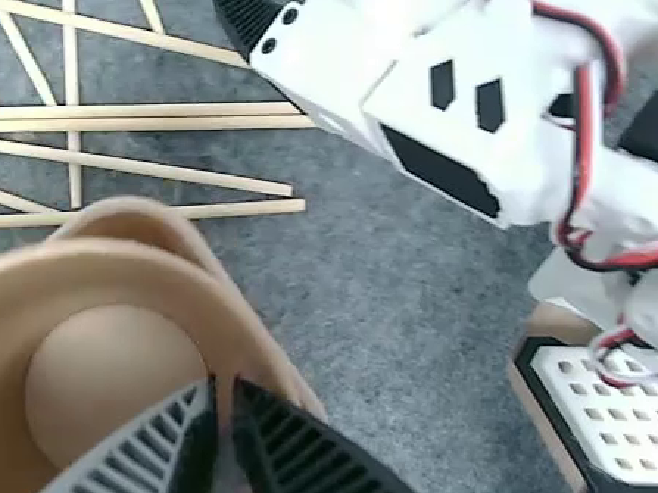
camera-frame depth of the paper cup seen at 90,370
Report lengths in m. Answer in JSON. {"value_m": 0.203}
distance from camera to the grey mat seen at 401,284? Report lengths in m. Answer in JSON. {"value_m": 0.278}
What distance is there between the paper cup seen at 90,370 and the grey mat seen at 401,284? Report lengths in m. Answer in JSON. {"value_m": 0.131}
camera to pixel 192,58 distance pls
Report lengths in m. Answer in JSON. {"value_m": 0.283}
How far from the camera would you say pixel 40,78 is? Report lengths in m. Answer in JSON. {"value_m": 0.280}
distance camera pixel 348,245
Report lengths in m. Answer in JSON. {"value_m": 0.279}
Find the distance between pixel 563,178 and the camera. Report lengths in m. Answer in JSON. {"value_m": 0.151}
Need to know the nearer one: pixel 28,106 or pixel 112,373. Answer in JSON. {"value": "pixel 112,373"}
